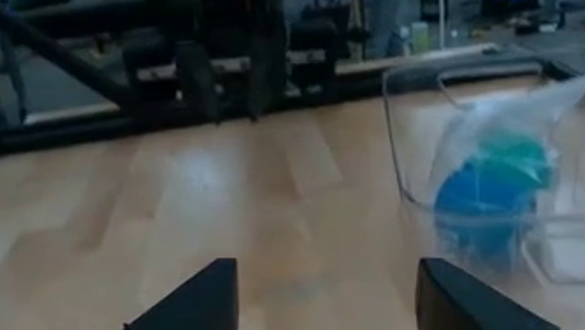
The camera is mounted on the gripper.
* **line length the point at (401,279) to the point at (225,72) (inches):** 9.8
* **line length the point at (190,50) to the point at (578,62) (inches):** 19.8
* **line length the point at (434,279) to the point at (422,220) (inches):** 14.3
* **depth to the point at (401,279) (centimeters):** 38.2
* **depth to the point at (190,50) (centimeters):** 49.5
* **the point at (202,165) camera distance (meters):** 0.605
